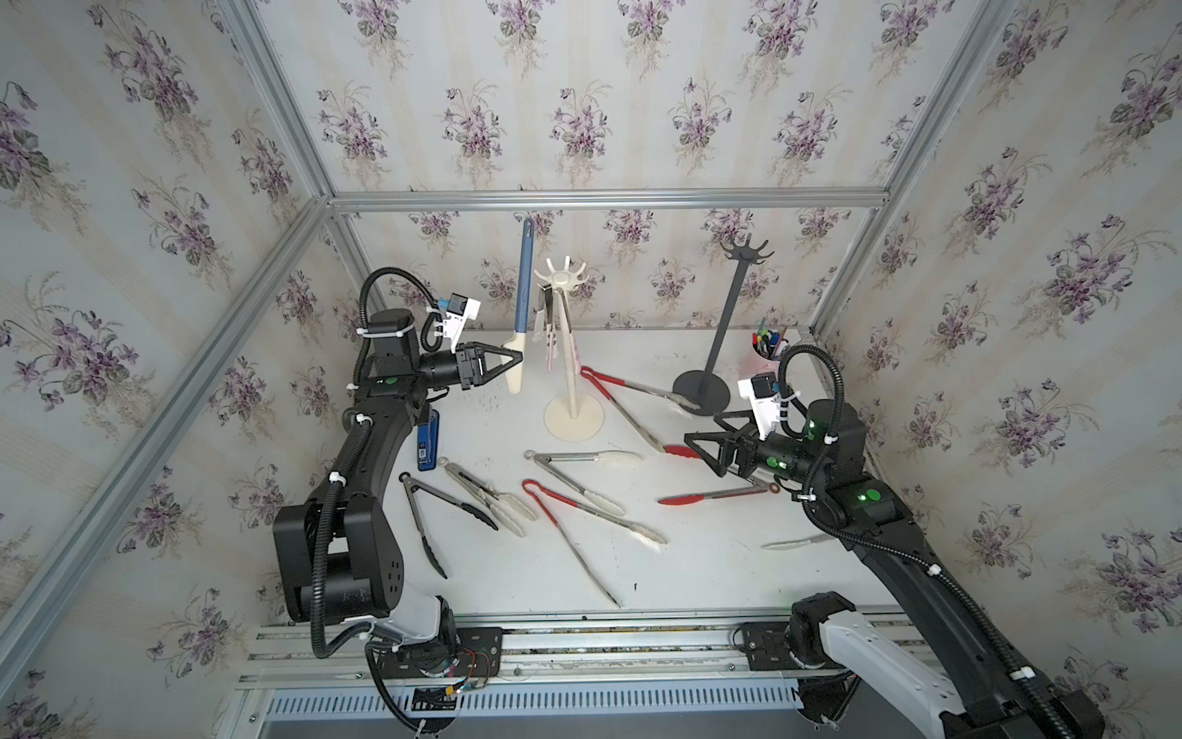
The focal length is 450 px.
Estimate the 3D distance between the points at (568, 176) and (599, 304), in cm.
35.5
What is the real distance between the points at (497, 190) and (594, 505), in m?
0.703
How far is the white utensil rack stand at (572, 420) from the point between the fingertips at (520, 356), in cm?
33.6
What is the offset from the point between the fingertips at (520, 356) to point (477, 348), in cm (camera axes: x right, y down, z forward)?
-6.0, -1.1, -4.5
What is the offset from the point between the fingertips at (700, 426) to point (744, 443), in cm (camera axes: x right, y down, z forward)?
3.9, 1.2, -9.7
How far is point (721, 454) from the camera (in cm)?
64.3
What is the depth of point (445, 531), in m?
0.878
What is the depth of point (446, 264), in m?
1.113
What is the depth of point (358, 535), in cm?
42.8
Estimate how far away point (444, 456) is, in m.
0.986
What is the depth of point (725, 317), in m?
0.911
